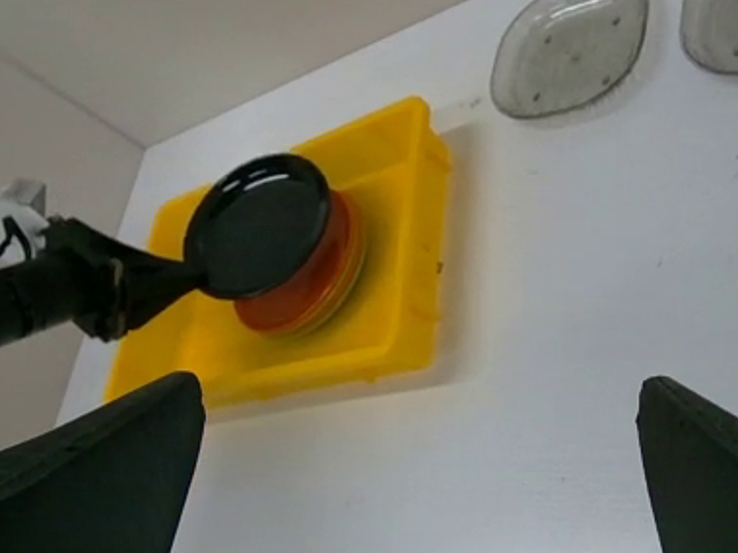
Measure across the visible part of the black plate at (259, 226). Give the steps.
Real size ≈ 13.9 cm
Opposite edges: (204, 280), (315, 169)
Size in pixels = √((315 - 204)² + (280 - 169)²) = 157 px
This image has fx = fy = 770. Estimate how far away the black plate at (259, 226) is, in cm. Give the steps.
Depth = focal length · real size / size in pixels = 770 · 13.9 / 157 = 68.2 cm
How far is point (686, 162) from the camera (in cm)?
54.3
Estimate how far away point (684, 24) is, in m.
0.586
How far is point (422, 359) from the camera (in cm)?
58.8
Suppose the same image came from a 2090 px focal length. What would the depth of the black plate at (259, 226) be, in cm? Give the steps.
Depth = focal length · real size / size in pixels = 2090 · 13.9 / 157 = 185.0 cm
